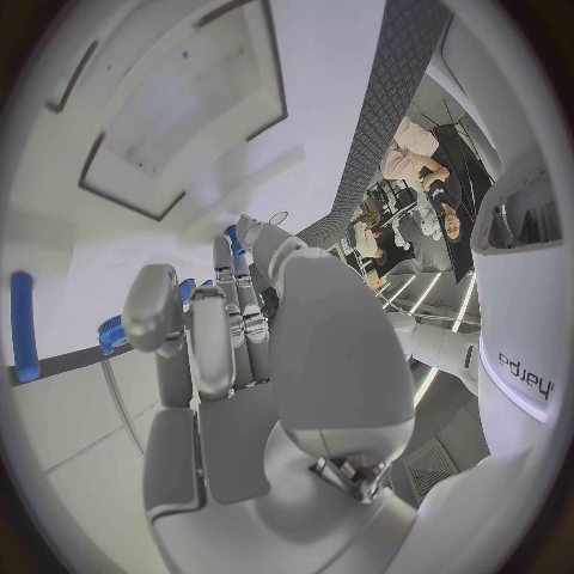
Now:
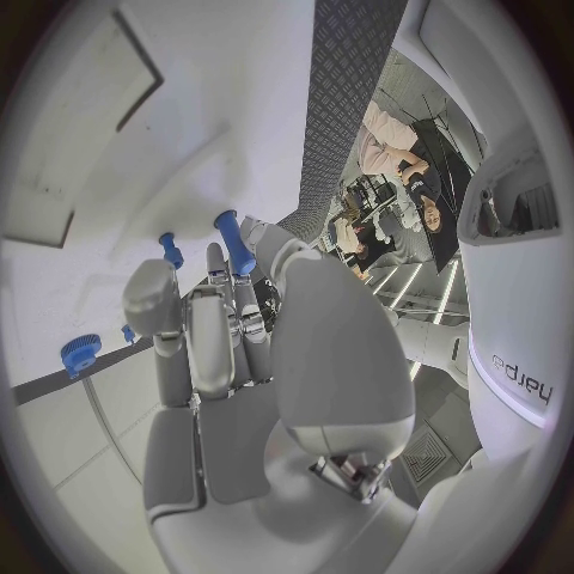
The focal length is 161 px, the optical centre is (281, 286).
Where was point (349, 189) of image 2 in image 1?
[370, 193]
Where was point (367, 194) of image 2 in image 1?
[387, 198]
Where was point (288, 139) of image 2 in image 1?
[336, 154]
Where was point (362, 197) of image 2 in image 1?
[383, 202]
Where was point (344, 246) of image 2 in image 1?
[363, 251]
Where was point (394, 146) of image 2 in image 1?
[415, 152]
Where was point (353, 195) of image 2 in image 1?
[373, 199]
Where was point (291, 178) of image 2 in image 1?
[331, 185]
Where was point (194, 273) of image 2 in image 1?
hidden
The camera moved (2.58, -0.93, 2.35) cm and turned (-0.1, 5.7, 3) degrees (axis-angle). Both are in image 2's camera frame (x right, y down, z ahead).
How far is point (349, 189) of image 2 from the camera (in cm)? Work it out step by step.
In image 1: (370, 193)
Lens distortion: too large to triangulate
Depth by eye ~ 201.9 cm
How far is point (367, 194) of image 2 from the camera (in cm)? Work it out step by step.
In image 1: (387, 198)
Lens distortion: too large to triangulate
Depth by eye ~ 219.7 cm
